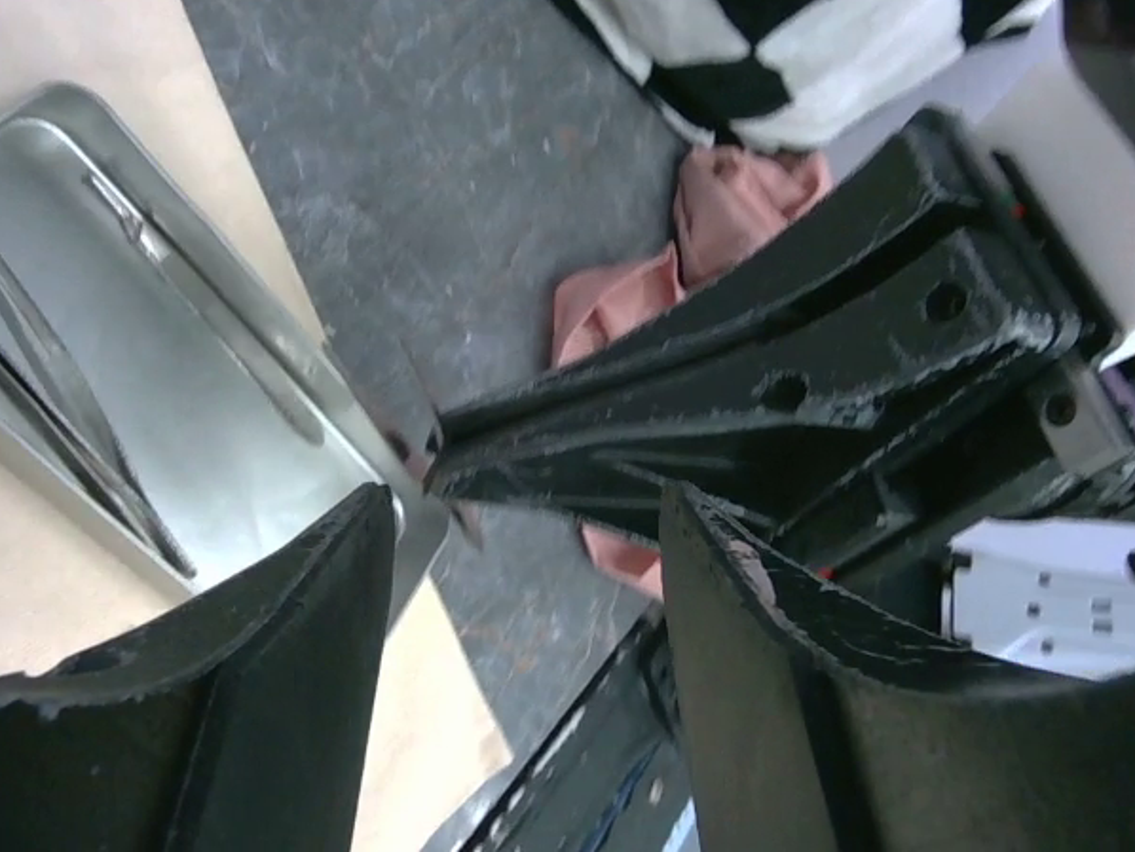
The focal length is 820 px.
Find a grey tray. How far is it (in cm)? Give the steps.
Pixel: (251, 439)
Endpoints: (40, 488), (265, 287)
Apparent size = √((265 - 40)² + (488 - 287)²) = 302 px
Actual size ≈ 10.1 cm
Depth = focal length × actual size / apparent size = 820 × 10.1 / 302 = 27.4 cm
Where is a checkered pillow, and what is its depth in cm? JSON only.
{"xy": [771, 35], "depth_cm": 44.8}
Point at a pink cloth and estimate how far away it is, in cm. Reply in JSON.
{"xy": [748, 192], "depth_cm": 54.6}
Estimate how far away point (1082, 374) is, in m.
0.14
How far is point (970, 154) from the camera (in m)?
0.15
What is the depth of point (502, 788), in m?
0.37
